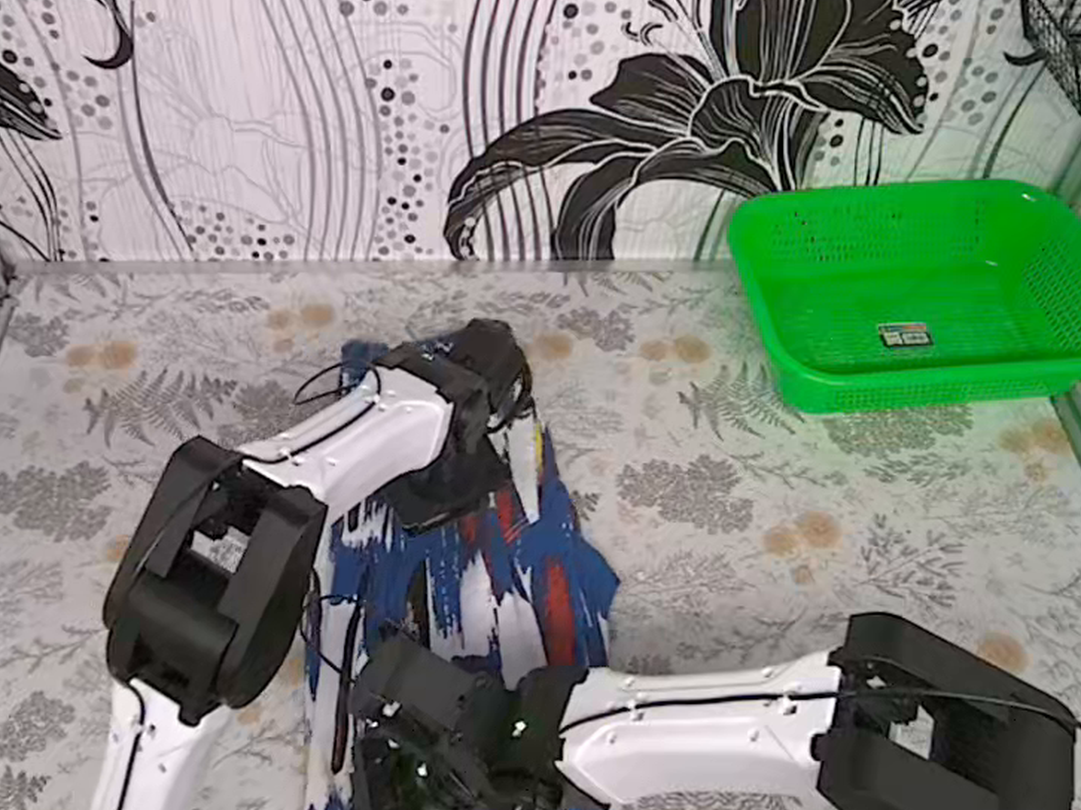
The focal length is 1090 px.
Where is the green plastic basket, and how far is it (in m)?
(853, 307), 1.185 m
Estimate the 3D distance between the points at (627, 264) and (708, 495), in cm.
34.0
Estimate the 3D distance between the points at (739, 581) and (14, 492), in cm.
69.2
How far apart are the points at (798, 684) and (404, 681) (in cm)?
25.9
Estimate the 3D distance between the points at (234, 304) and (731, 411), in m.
0.548
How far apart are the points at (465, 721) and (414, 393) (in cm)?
21.5
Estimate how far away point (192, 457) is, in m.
0.605
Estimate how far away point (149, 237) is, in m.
1.241
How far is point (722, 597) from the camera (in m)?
0.974
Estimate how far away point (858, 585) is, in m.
0.987
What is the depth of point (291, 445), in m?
0.639
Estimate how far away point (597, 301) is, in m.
1.208
